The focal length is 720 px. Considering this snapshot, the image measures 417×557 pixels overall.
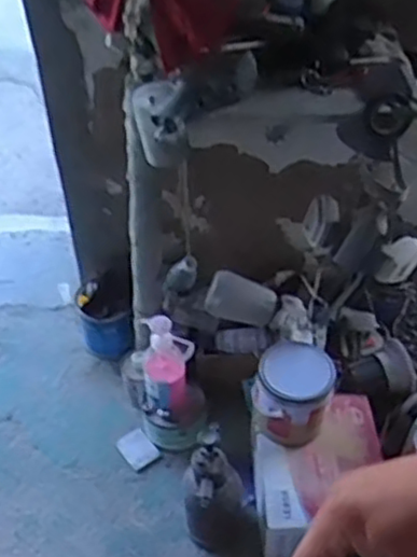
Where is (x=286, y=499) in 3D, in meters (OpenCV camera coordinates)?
(0.153, 0.439, 1.410)

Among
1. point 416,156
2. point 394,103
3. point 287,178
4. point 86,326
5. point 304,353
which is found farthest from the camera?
point 86,326

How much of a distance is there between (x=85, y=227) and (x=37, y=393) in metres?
0.446

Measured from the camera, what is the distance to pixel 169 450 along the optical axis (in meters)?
1.673

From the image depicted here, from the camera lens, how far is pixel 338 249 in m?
1.367

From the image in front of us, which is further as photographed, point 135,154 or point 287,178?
point 287,178

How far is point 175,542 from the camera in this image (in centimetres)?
154.0

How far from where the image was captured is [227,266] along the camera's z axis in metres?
1.774

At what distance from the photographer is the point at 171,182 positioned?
70.37 inches

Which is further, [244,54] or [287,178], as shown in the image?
[287,178]

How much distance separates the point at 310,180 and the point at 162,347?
19.13 inches

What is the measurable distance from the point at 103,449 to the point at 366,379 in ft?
2.085

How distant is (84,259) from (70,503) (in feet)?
2.115

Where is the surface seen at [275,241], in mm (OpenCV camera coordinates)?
(156, -82, 1747)

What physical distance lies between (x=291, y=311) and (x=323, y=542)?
4.052ft

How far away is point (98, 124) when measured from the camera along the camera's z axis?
1.664 metres

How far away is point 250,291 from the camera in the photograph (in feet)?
5.631

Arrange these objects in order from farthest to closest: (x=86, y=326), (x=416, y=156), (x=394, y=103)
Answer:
1. (x=86, y=326)
2. (x=416, y=156)
3. (x=394, y=103)

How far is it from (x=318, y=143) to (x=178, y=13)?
0.460m

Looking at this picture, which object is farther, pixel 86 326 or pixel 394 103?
pixel 86 326

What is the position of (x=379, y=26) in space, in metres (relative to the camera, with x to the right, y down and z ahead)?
(0.307, -0.450, 1.386)

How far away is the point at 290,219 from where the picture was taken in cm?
170.0

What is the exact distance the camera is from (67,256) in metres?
2.164
